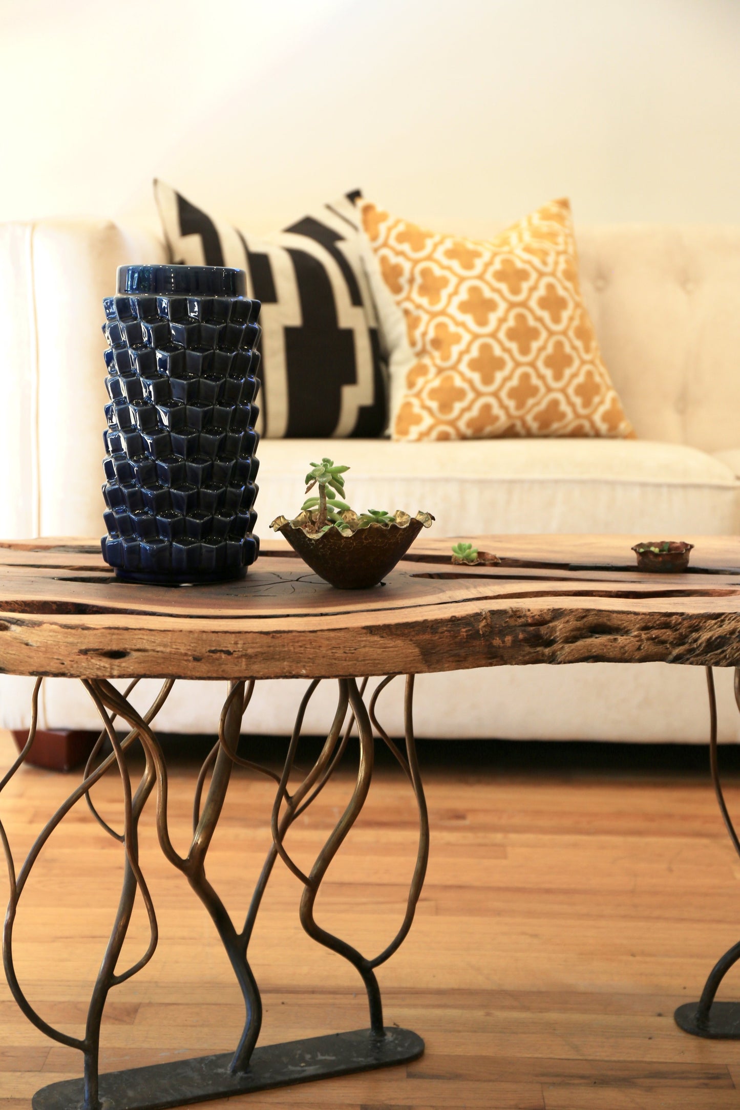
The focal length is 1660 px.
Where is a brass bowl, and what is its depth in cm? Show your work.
Position in the image: (354, 550)
Opposite edges: (293, 550), (428, 526)
Apparent size = sqrt((428 - 293)^2 + (550 - 526)^2) = 137 px
Real size: about 12.0 cm
Distance = focal length * real size / apparent size = 1660 * 12.0 / 137 = 145.4 cm
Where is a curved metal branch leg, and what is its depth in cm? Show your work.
Position in the image: (204, 838)
Opposite edges: (114, 688), (248, 1065)
Apparent size = sqrt((248 - 114)^2 + (1065 - 688)^2) = 400 px
Real size: about 37.5 cm
Distance = focal length * real size / apparent size = 1660 * 37.5 / 400 = 155.6 cm
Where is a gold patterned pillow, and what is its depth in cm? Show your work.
Position in the image: (492, 333)
Opposite edges: (362, 202), (595, 435)
Apparent size = sqrt((595 - 362)^2 + (435 - 202)^2) = 330 px
Real size: about 54.5 cm
Distance = focal length * real size / apparent size = 1660 * 54.5 / 330 = 274.2 cm
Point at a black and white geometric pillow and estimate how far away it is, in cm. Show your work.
Position in the image: (298, 314)
Opposite edges: (161, 181), (372, 436)
Apparent size = sqrt((372 - 161)^2 + (436 - 181)^2) = 331 px
Real size: about 54.7 cm
Distance = focal length * real size / apparent size = 1660 * 54.7 / 331 = 274.3 cm
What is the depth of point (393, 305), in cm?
279.0
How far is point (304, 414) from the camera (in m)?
2.709
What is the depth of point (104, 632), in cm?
131.1
